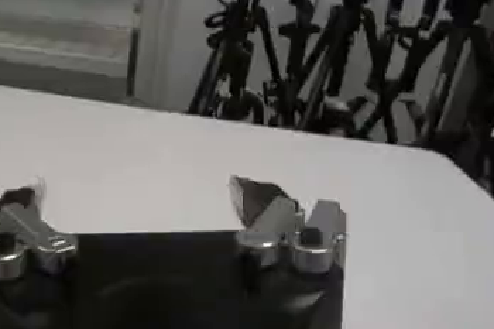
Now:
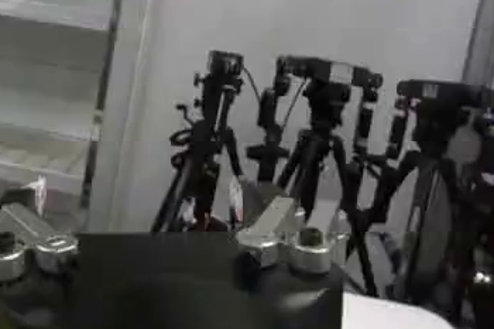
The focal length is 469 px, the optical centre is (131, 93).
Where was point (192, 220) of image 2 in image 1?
[228, 96]
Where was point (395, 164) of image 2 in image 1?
[427, 35]
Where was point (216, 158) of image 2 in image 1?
[250, 37]
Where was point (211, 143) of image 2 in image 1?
[244, 23]
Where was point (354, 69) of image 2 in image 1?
out of view
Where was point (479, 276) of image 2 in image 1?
out of view
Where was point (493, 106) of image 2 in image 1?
out of view
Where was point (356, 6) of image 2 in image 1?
out of view
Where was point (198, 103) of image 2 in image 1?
out of view
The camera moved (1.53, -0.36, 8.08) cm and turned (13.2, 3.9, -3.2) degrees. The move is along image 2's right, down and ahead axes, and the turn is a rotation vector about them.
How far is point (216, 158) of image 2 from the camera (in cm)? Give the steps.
Match in image 1: (250, 37)
Lens distortion: small
Without the rotation = (250, 37) rotated by (-13.2, -3.9, 3.2) degrees = (216, 151)
Shift in y = 151 - 158 = -7 px, too small to triangulate
Depth ≈ 103.1 cm
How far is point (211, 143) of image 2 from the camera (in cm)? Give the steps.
Match in image 1: (244, 23)
Lens distortion: small
Without the rotation = (244, 23) rotated by (-13.2, -3.9, 3.2) degrees = (211, 137)
Shift in y = 137 - 143 = -6 px, too small to triangulate
Depth ≈ 102.3 cm
